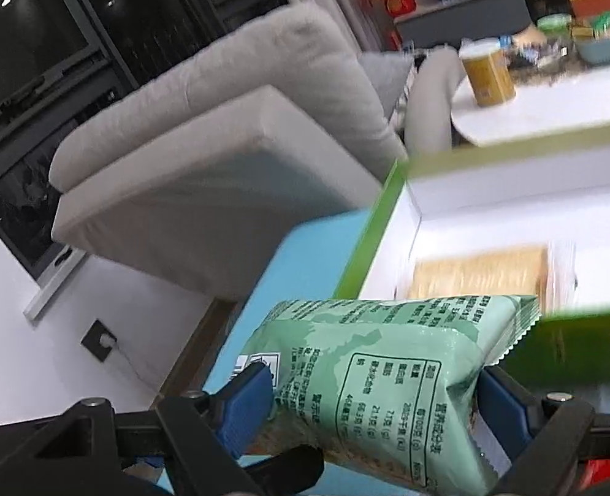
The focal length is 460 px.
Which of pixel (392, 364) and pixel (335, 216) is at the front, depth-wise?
pixel (392, 364)
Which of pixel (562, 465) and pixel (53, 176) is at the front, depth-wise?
pixel (562, 465)
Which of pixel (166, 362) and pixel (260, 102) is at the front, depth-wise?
pixel (260, 102)
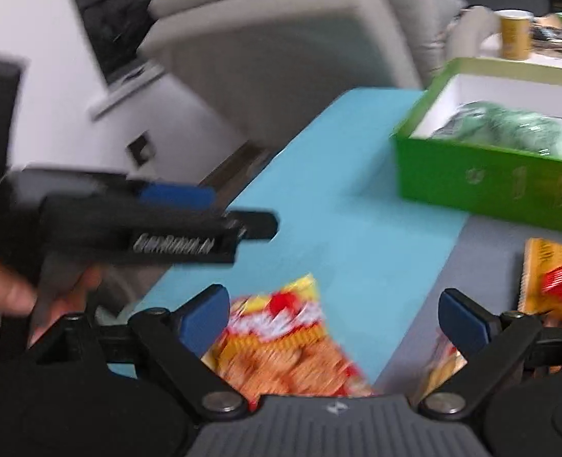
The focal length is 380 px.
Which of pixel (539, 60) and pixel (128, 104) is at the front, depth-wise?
pixel (539, 60)
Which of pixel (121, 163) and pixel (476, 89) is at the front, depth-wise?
pixel (476, 89)
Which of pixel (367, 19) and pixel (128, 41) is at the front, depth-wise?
pixel (367, 19)
